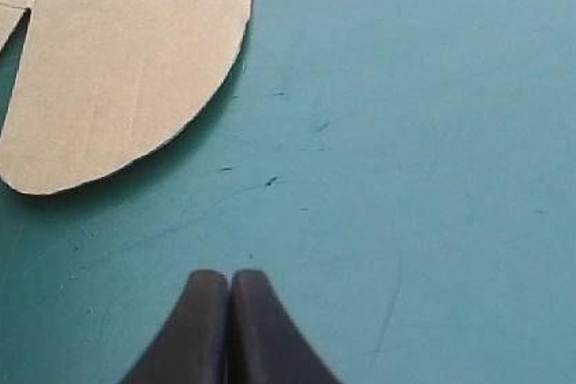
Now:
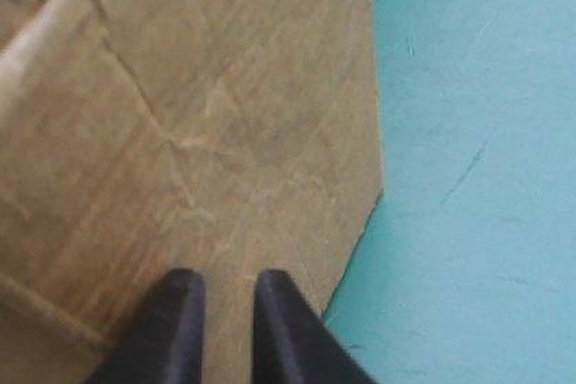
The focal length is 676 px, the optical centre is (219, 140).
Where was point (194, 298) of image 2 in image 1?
on the gripper
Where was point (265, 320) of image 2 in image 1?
on the gripper
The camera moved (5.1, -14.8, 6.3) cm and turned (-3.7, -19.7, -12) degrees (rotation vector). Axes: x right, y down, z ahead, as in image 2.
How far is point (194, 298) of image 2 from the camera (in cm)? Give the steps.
In image 1: it moves with the camera, so can't triangulate
Depth by eye ~ 10.5 cm
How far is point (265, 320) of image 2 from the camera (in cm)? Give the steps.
In image 1: it moves with the camera, so can't triangulate
Depth by eye ~ 10.1 cm
